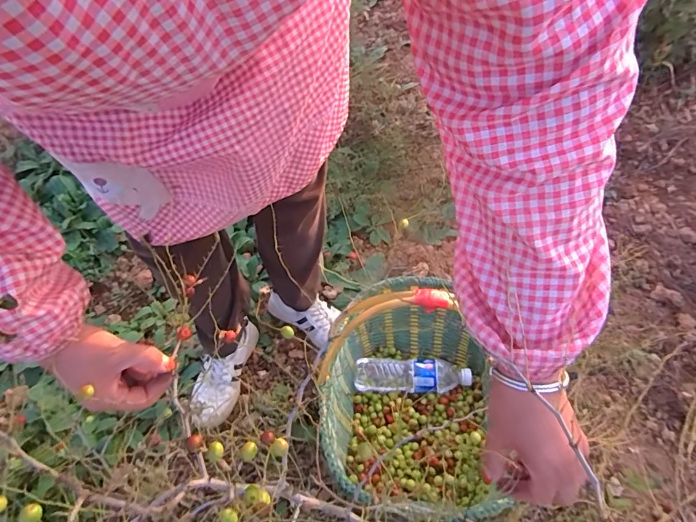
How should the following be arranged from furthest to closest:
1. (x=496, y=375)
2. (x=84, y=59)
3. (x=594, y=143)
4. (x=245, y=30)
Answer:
(x=496, y=375) → (x=594, y=143) → (x=245, y=30) → (x=84, y=59)

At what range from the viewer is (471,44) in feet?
0.74

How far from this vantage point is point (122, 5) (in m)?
0.15

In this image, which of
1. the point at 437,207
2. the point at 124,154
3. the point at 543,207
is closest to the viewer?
the point at 543,207

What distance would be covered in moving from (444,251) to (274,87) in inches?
29.35

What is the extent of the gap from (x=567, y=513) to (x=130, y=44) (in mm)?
939

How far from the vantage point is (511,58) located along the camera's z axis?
21.2cm

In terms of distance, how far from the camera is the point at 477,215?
31.9cm

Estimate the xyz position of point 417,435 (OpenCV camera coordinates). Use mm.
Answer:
(129, 324, 760)

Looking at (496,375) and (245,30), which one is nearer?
(245,30)

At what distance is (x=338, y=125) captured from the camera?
2.129ft

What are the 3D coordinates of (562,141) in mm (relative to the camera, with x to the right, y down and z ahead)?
(129, -72, 245)

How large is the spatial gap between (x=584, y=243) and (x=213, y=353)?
30.77 inches

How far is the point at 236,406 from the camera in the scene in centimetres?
86.8

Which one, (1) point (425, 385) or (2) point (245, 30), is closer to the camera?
(2) point (245, 30)

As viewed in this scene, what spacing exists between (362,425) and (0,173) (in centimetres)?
67.7

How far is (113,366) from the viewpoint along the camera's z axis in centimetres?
37.9

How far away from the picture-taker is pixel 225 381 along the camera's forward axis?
863 mm

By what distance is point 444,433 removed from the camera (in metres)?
0.76

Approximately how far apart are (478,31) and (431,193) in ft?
3.36

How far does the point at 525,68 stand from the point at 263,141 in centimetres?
31.7

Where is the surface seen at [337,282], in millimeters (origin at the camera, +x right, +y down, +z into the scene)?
(-26, 56, 1039)

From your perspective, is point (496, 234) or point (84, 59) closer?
point (84, 59)
